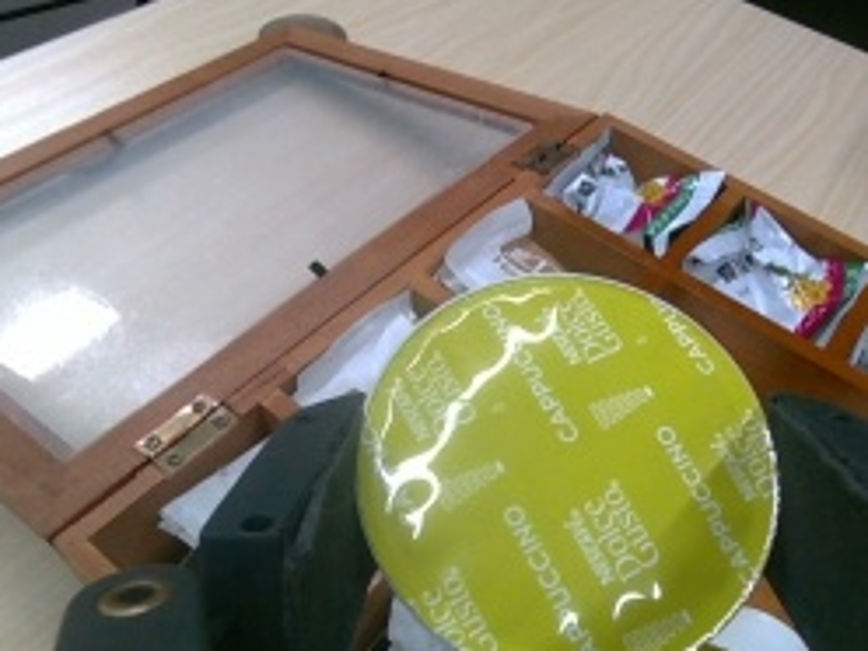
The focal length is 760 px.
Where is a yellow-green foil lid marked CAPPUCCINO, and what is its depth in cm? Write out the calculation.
Position in the image: (568, 463)
Edge pixels: (362, 481), (775, 481)
Apparent span = 775 - 362 = 413 px
True span ≈ 4.9 cm
Distance from the camera = focal length * true span / apparent span = 760 * 4.9 / 413 = 9.0 cm
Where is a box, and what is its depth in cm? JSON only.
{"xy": [89, 306], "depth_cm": 28.5}
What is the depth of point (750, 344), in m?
0.26
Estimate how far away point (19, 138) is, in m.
0.35
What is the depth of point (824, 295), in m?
0.28
